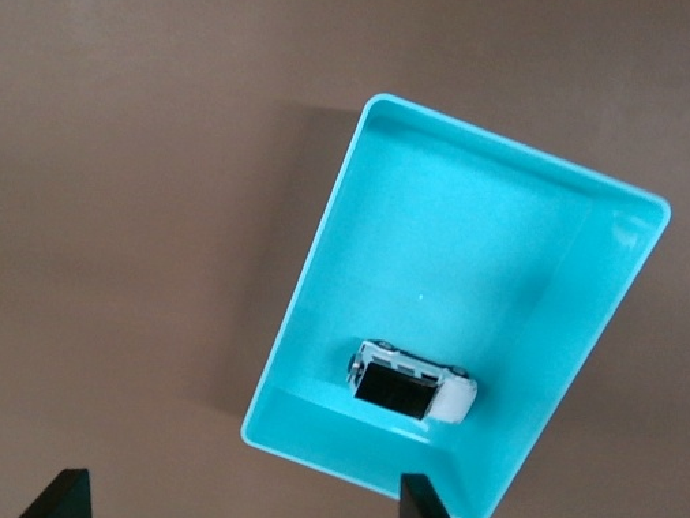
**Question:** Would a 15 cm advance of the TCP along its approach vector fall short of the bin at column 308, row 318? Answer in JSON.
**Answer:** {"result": true}

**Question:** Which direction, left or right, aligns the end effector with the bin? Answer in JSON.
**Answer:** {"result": "right"}

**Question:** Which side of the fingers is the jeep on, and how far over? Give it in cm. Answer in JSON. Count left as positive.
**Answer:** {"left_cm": -12.9}

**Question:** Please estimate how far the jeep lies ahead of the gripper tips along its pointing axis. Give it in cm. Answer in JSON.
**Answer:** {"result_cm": 29.9}

